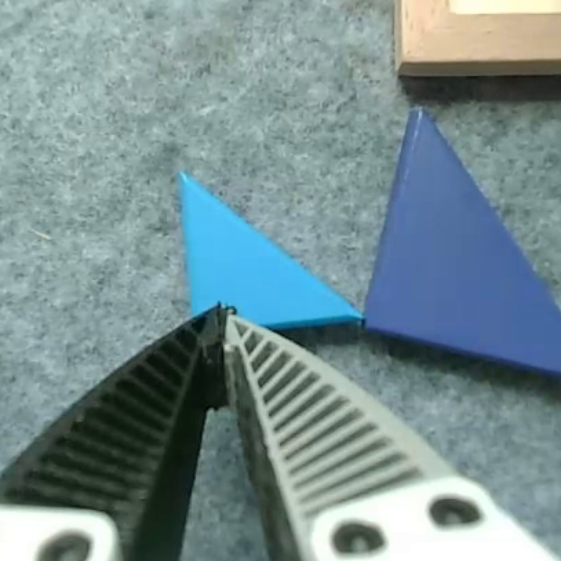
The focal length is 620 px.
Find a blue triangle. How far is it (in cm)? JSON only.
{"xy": [455, 286], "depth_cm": 12.2}
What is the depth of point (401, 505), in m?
0.073
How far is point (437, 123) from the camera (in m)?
0.134
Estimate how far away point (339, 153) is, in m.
0.135
